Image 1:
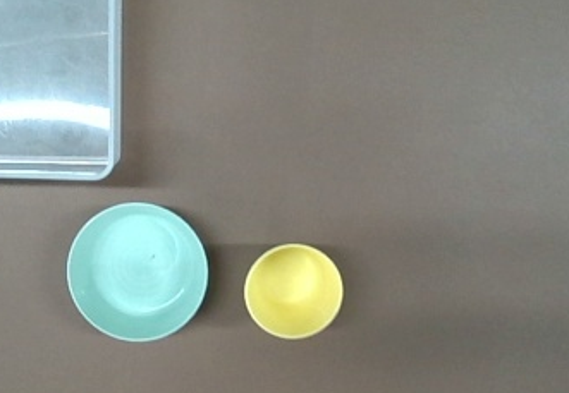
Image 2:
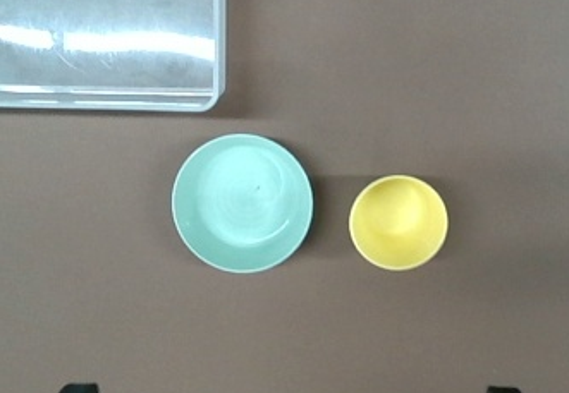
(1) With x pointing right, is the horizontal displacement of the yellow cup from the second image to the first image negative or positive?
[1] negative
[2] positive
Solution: 1
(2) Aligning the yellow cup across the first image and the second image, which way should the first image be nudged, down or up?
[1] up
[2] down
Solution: 1
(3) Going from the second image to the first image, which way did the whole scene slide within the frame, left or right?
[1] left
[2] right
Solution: 1
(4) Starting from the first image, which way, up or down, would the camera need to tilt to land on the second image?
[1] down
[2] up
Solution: 1
